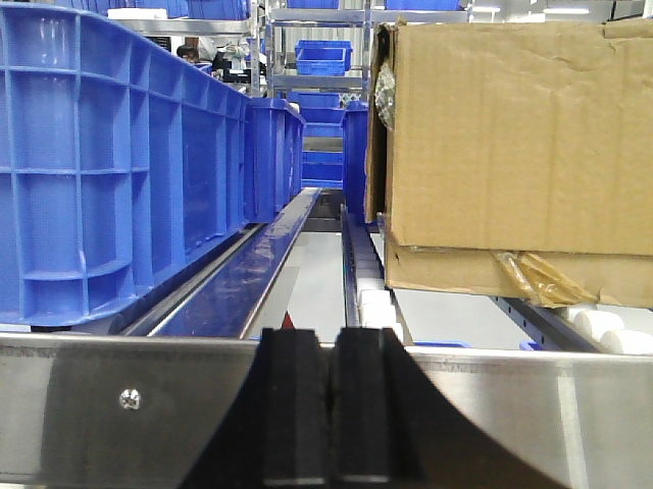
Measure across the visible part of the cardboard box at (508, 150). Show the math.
Real size ≈ 19.3 cm
Edge pixels: (508, 23), (508, 296)
Apparent size = 296 - 23 = 273 px
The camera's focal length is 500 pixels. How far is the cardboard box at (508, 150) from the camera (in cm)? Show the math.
Distance = focal length × real size / apparent size = 500 × 19.3 / 273 = 35.3 cm
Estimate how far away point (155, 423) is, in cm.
20.0
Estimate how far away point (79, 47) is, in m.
0.247
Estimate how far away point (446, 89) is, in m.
0.353
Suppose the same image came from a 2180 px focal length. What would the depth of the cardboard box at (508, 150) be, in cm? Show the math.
Distance = focal length × real size / apparent size = 2180 × 19.3 / 273 = 154.1 cm
